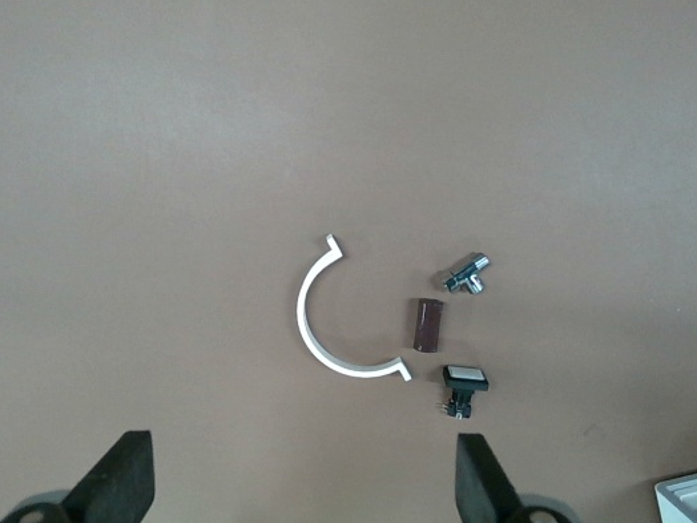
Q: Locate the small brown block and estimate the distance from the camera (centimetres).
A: <427, 324>, 62 centimetres
